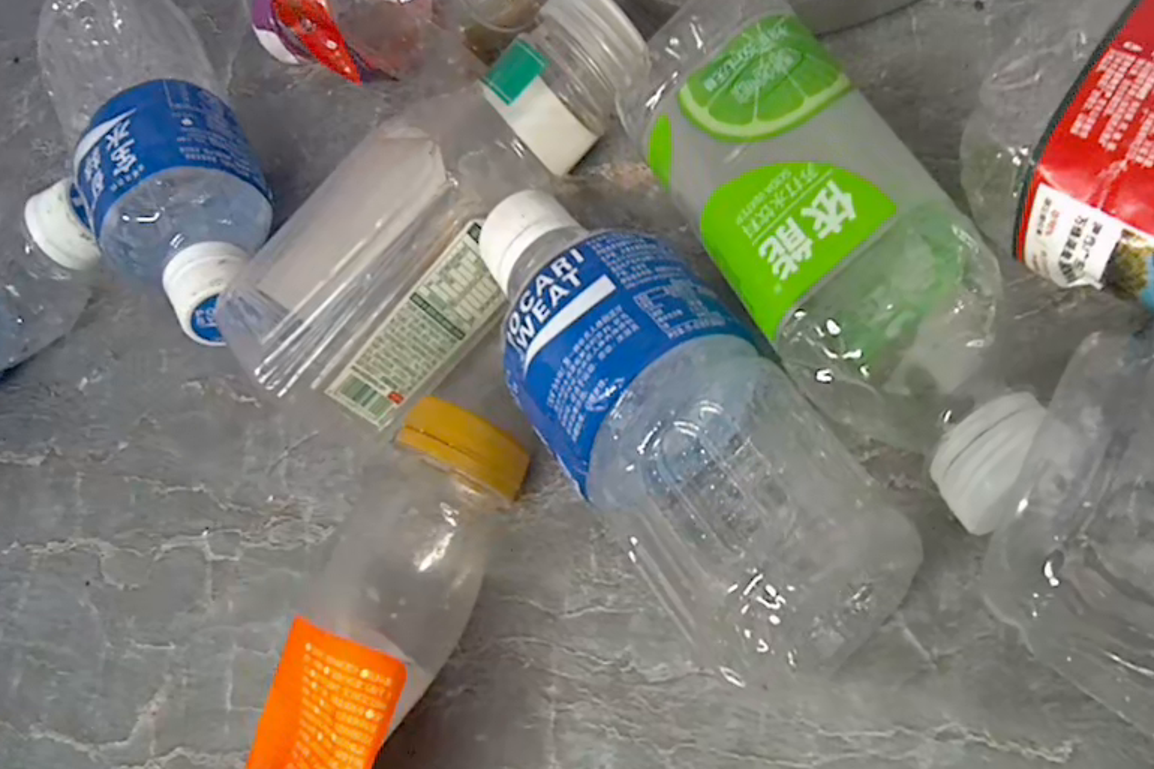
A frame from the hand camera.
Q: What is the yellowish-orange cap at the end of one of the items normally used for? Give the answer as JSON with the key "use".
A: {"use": "closing the opening so the contents don't spill"}
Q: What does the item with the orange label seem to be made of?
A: Clear plastic
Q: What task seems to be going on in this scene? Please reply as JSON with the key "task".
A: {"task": "sorting or picking up empty drink containers, possibly for recycling"}
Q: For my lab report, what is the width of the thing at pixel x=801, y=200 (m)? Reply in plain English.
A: From the image, the width of the thing at pixel x=801, y=200 is estimated at 0.054 m.
